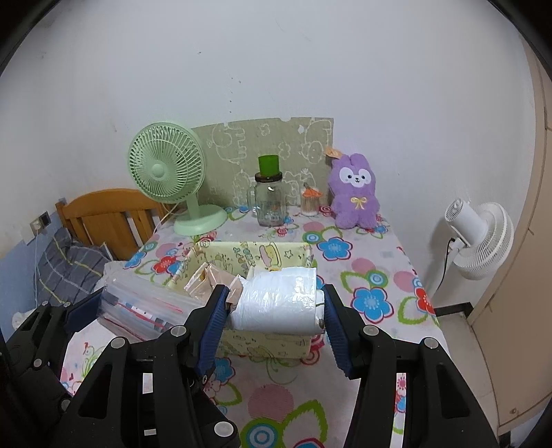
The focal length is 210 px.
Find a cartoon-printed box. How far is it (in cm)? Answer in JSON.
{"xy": [233, 257], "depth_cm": 35.5}
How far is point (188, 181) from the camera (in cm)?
46.6
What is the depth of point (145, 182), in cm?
45.0
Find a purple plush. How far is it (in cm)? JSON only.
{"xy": [351, 181], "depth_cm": 52.6}
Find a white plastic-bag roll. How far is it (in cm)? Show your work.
Location: (276, 302)
Edge pixels: (239, 301), (323, 301)
Span in pixels = 323 − 239 = 84 px
True span ≈ 4.4 cm
Distance = focal length × true span / span in pixels = 210 × 4.4 / 84 = 11.0 cm
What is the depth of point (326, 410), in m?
0.192
